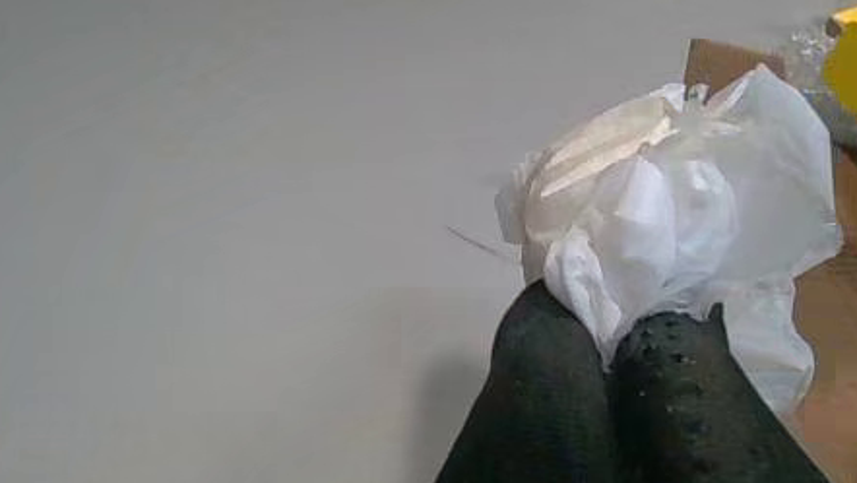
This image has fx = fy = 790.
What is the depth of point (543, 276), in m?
0.089
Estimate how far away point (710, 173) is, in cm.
9.9
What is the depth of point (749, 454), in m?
0.062
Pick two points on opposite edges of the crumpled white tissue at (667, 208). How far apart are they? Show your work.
Actual size: about 4.6 cm
Endpoints: (520, 165), (831, 258)
Size in the image = sqrt((831 - 520)^2 + (258 - 165)^2) = 325 px
